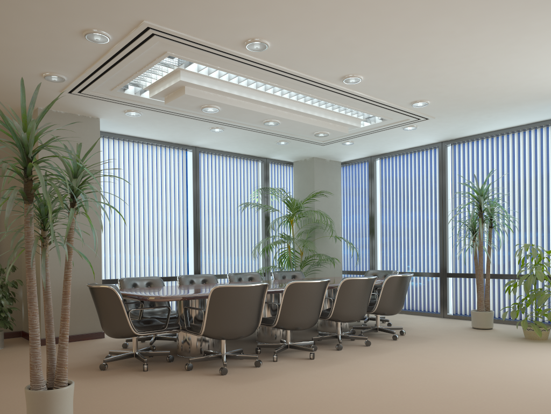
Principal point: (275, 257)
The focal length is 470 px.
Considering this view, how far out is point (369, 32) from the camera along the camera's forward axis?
4126 mm

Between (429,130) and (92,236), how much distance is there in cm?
527

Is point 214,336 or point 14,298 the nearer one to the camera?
point 214,336

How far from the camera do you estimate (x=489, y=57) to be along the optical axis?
4.68 meters

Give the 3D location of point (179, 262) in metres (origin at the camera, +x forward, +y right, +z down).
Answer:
(8.28, -1.68, 0.08)

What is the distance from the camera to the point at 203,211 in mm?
8573

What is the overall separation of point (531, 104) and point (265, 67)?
3694 millimetres

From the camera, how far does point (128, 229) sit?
25.1ft

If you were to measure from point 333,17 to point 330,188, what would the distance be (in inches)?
230

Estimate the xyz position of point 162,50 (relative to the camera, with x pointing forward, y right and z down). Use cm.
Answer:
(444, -106, -193)

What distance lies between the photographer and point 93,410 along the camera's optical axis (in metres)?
3.48

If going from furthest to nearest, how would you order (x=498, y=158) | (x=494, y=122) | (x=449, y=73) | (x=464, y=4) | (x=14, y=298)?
(x=498, y=158)
(x=494, y=122)
(x=14, y=298)
(x=449, y=73)
(x=464, y=4)

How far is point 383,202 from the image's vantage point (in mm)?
9318

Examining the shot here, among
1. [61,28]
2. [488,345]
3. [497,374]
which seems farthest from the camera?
[488,345]

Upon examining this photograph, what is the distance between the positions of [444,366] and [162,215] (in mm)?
5203

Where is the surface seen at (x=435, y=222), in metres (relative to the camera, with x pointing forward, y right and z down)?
(8.48, 2.85, -0.63)

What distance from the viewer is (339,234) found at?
387 inches

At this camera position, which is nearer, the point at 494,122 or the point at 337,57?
the point at 337,57

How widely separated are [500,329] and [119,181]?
20.5 feet

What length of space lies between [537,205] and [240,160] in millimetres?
5120

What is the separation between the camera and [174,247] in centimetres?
818

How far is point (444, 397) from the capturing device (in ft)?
12.1

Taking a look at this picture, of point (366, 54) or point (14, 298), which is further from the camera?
point (14, 298)
